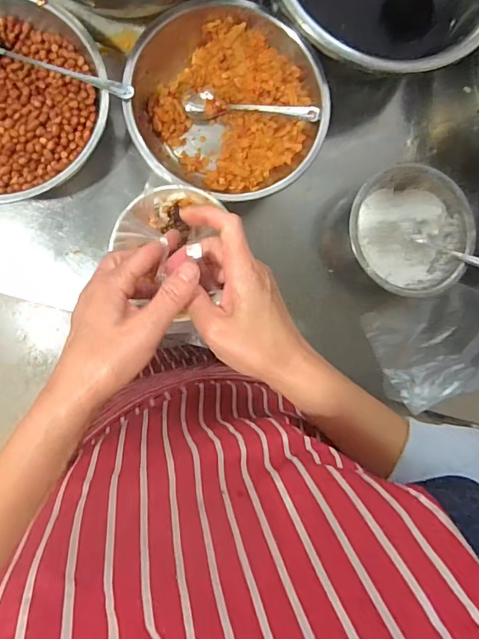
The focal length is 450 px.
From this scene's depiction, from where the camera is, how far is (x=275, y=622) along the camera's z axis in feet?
0.628

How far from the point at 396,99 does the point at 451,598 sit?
0.670m

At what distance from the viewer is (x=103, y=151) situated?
546mm

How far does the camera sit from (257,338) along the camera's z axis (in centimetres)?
31.4

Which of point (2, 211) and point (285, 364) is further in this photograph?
point (2, 211)

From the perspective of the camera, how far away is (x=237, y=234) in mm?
316

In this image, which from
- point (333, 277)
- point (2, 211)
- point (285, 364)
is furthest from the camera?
point (333, 277)

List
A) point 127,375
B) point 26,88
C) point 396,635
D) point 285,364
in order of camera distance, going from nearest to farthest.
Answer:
point 396,635
point 127,375
point 285,364
point 26,88

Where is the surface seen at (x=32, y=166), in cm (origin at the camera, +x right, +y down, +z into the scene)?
(-20.8, -15.5, 41.8)

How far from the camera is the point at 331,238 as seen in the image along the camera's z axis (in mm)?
563

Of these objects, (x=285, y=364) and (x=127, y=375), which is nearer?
(x=127, y=375)

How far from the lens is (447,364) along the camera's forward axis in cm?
58.9

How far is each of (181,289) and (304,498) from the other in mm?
138

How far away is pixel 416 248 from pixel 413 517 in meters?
0.398

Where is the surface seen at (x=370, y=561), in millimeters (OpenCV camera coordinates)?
(51, 94, 207)

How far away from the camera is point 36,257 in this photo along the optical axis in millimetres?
482

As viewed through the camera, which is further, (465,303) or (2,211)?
(465,303)

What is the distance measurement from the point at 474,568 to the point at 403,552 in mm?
25

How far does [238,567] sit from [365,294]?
41.4 centimetres

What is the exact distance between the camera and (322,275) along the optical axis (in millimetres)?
563

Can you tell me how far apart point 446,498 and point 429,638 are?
6.4 centimetres

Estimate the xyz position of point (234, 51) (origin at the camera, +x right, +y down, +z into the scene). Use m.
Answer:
(-0.005, -0.299, 0.462)

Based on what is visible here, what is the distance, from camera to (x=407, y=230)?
1.802ft
